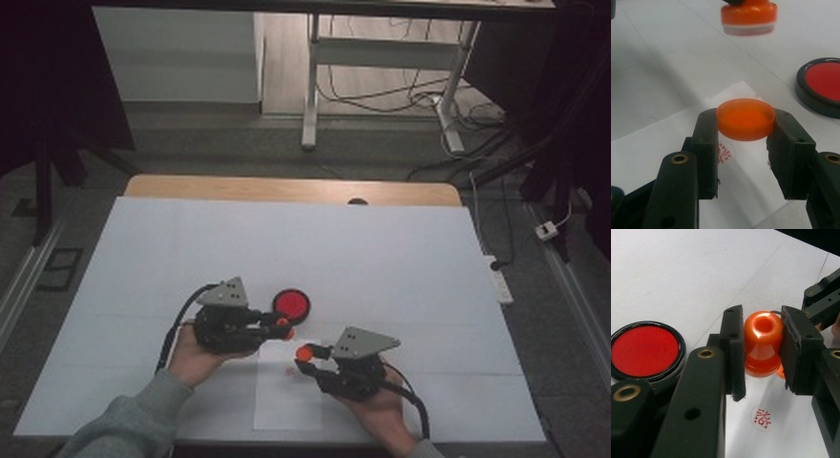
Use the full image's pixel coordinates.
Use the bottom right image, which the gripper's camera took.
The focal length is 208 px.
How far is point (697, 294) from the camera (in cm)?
26.3
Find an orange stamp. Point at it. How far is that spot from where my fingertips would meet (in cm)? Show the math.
Where the fingertips would meet: at (756, 334), depth ≈ 10.8 cm
Orange stamp: at (763, 344), depth ≈ 9.4 cm
Ahead = object depth - fingertip depth = 9.4 - 10.8 = -1.4 cm
Right of the fingertips ≈ 0.2 cm
Down from the fingertips ≈ 0.5 cm
Straight-line distance = sqrt(ahead^2 + right^2 + down^2) = sqrt((-1.4)^2 + 0.2^2 + 0.5^2) = 1.5 cm
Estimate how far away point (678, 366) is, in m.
0.186
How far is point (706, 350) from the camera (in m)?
0.075
